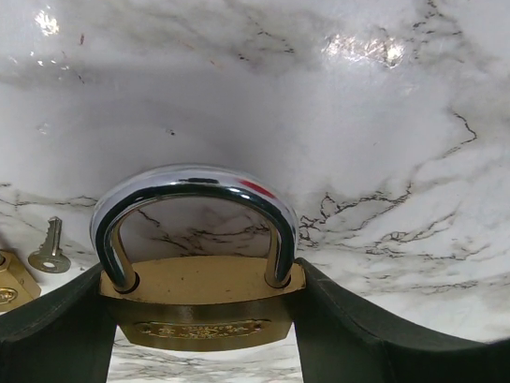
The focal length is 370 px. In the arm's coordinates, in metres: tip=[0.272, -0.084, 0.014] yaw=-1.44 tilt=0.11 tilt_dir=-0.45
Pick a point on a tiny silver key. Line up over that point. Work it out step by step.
Tiny silver key: pixel (48, 259)
Spot straight below the gripper: (206, 263)
Offset right in the image: about -0.063 m
Offset up in the image: about 0.003 m
Image right, in the arm's axes = (cos(yaw), sin(yaw)) = (cos(-1.44), sin(-1.44)) = (0.130, -0.991)
Image up, in the arm's axes = (-sin(yaw), cos(yaw)) = (0.991, 0.130)
Move = offset right * image right + offset up * image up = -0.063 * (0.130, -0.991) + 0.003 * (0.991, 0.130) = (-0.005, 0.063) m
New position = tip + move = (0.272, -0.084) + (-0.005, 0.063) = (0.267, -0.021) m
Length of the move = sqrt((-0.005)^2 + 0.063^2) = 0.063 m
Lined up already (within 0.02 m)? 0.063 >= 0.02, so no
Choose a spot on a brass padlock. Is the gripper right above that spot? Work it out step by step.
Brass padlock: pixel (189, 303)
Spot straight below the gripper: (206, 263)
Offset right in the image: about -0.006 m
Offset up in the image: about 0.024 m (as if seen from straight overhead; perspective puts the point's pixel below the landing spot)
Image right, in the arm's axes = (cos(yaw), sin(yaw)) = (cos(-1.44), sin(-1.44)) = (0.130, -0.991)
Image up, in the arm's axes = (-sin(yaw), cos(yaw)) = (0.991, 0.130)
Move = offset right * image right + offset up * image up = -0.006 * (0.130, -0.991) + 0.024 * (0.991, 0.130) = (0.023, 0.009) m
New position = tip + move = (0.272, -0.084) + (0.023, 0.009) = (0.295, -0.075) m
Length of the move = sqrt(0.023^2 + 0.009^2) = 0.025 m
Lined up (within 0.02 m)? 0.025 >= 0.02, so no
